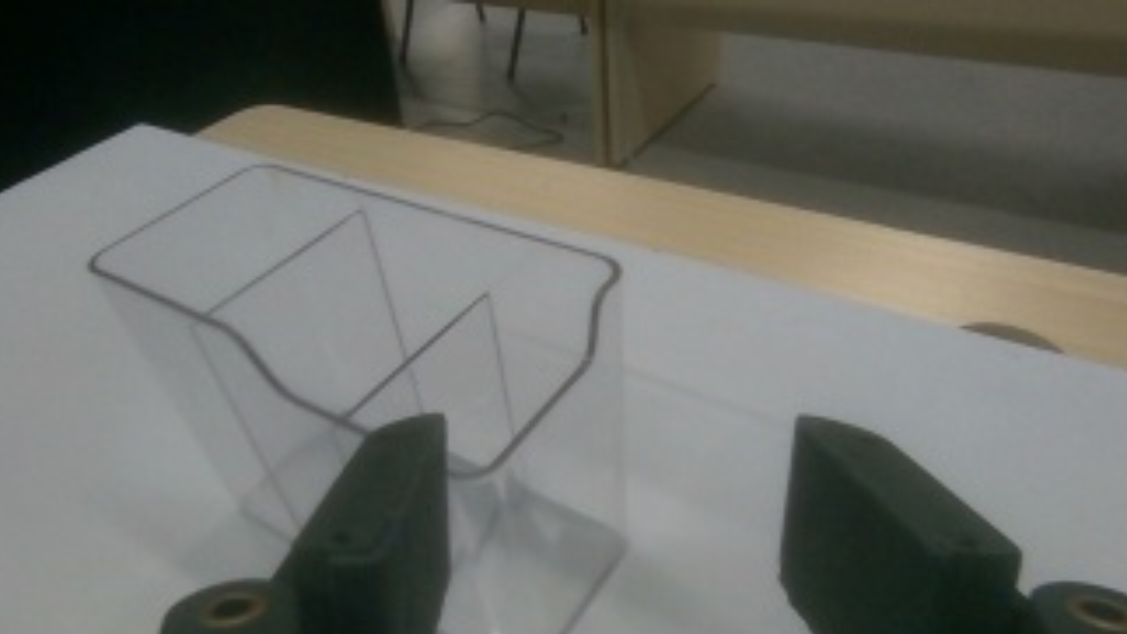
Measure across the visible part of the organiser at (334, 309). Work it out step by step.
True span ≈ 15.1 cm
Opposite edges: (155, 218), (620, 505)
Apparent span = √((620 − 155)² + (505 − 218)²) = 546 px
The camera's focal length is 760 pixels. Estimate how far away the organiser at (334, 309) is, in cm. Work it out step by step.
Distance from the camera = focal length × true span ÷ apparent span = 760 × 15.1 ÷ 546 = 21.0 cm
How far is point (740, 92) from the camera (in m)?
2.06
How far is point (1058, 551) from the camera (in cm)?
22.5
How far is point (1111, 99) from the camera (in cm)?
188.6
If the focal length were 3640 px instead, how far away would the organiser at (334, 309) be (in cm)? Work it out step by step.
Distance from the camera = focal length × true span ÷ apparent span = 3640 × 15.1 ÷ 546 = 100.7 cm
